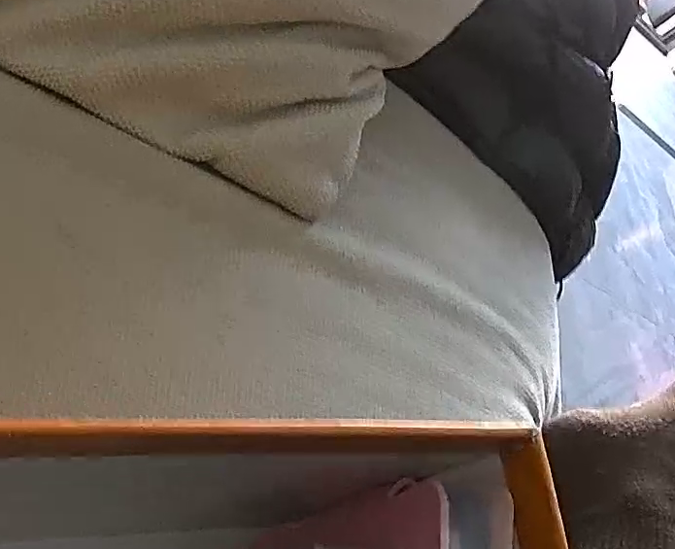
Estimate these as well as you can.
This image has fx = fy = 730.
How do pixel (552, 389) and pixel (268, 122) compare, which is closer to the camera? Pixel (268, 122)
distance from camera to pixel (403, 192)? Approx. 14.8in
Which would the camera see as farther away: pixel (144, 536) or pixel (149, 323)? Pixel (149, 323)
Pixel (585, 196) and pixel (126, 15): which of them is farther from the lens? Pixel (585, 196)
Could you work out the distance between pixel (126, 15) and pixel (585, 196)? Approx. 14.4in
